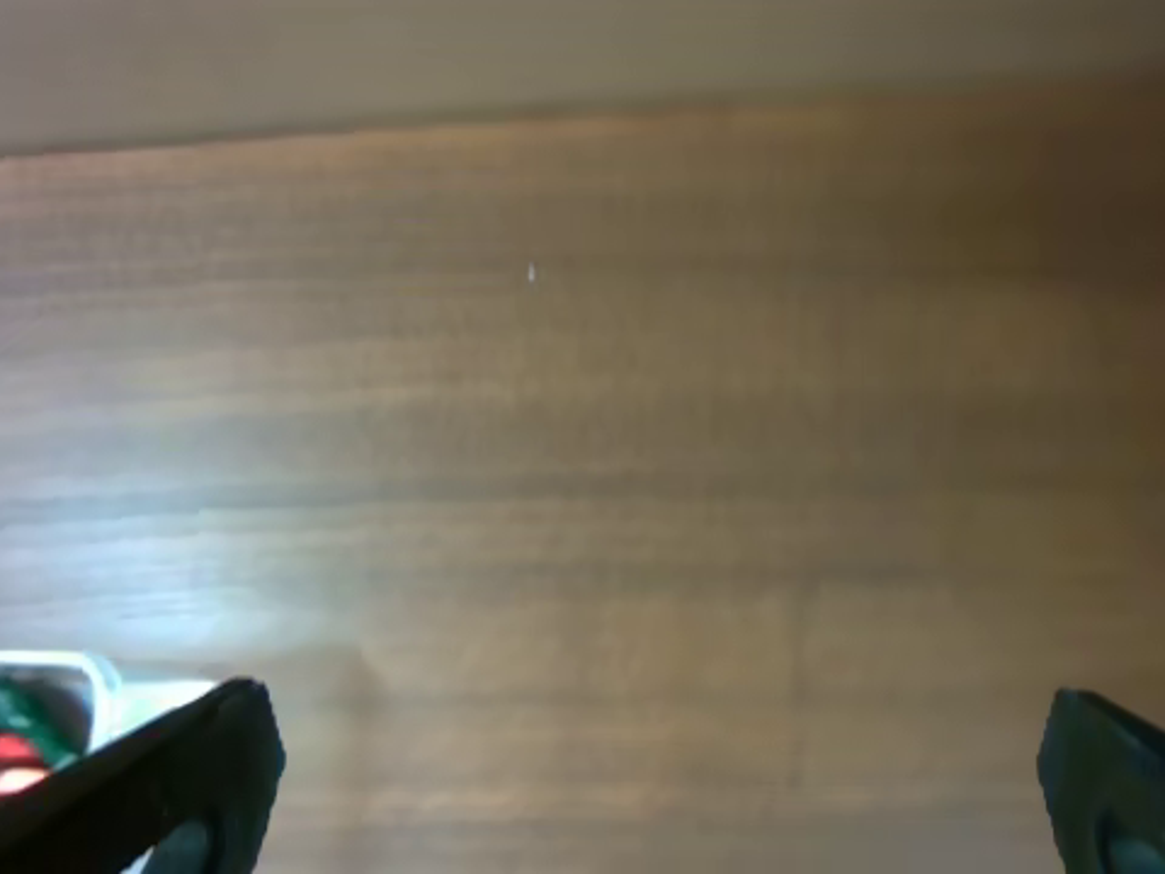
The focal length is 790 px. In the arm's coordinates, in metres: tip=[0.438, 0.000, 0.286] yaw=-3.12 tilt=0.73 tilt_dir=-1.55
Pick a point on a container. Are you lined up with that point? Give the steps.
Container: at (35, 673)
Spot straight below the gripper: (659, 692)
Error right in the image ≈ -0.311 m
Error up in the image ≈ 0.004 m
Image right, in the arm's axes = (cos(yaw), sin(yaw)) = (cos(-3.12), sin(-3.12)) = (-1.000, -0.022)
Image up, in the arm's axes = (-sin(yaw), cos(yaw)) = (0.022, -1.000)
Move = error right * image right + error up * image up = -0.311 * (-1.000, -0.022) + 0.004 * (0.022, -1.000) = (0.311, 0.003) m
New position = tip + move = (0.438, 0.000) + (0.311, 0.003) = (0.749, 0.003) m
Length of the move = sqrt(0.311^2 + 0.003^2) = 0.311 m
Lined up (within 0.02 m)? 0.311 >= 0.02, so no
